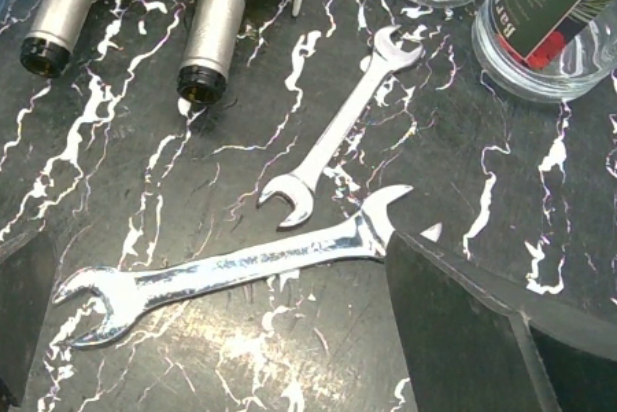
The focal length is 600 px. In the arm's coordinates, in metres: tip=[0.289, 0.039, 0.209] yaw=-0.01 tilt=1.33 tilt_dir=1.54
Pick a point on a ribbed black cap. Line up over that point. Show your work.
Ribbed black cap: pixel (199, 81)
Spot straight below the gripper: (202, 355)
Gap right in the picture ≈ -0.003 m
Gap up in the picture ≈ 0.141 m
Picture right, in the arm's axes = (cos(yaw), sin(yaw)) = (cos(-0.01), sin(-0.01)) = (1.000, -0.010)
Picture up, in the arm's axes = (-sin(yaw), cos(yaw)) = (0.010, 1.000)
Move = gap right × picture right + gap up × picture up = -0.003 × (1.000, -0.010) + 0.141 × (0.010, 1.000) = (-0.002, 0.141) m
New position = tip + move = (0.289, 0.039) + (-0.002, 0.141) = (0.287, 0.180) m
Length of the move = √((-0.002)² + 0.141²) = 0.141 m
Lined up before moving (within 0.02 m)? 0.141 ≥ 0.02, so no
